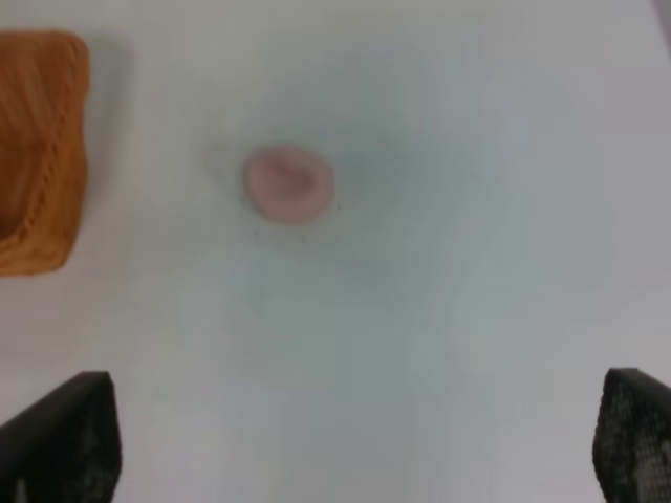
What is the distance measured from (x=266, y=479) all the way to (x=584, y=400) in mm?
212

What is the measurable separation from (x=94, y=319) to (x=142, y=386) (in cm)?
6.2

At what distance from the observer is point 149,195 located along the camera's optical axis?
49.2cm

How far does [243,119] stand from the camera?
52.2 cm

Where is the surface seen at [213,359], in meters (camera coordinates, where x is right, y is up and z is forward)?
(-0.085, -0.073, 0.437)

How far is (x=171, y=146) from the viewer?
0.511 m

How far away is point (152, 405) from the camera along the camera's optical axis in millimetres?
425

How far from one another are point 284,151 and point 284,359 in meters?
0.157

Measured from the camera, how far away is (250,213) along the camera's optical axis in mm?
485

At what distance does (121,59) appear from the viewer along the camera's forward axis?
549 millimetres

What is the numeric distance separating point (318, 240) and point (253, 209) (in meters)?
0.057

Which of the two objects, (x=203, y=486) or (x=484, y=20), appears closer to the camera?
(x=203, y=486)

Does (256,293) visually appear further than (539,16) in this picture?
No

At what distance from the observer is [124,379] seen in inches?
16.99

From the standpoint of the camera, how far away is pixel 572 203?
48.6 cm

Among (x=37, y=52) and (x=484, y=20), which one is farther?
(x=484, y=20)

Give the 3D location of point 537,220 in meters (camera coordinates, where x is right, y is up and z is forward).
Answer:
(0.149, 0.024, 0.480)

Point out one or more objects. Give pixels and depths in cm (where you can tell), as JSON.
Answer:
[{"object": "peach", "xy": [289, 184], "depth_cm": 46.7}, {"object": "basket", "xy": [38, 146]}]
